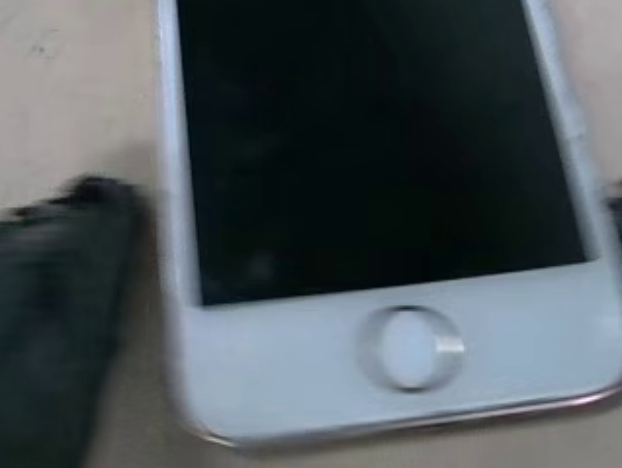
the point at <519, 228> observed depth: 3.6 inches
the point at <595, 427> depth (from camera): 3.8 inches
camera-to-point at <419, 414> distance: 3.5 inches
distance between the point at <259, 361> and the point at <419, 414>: 0.7 inches
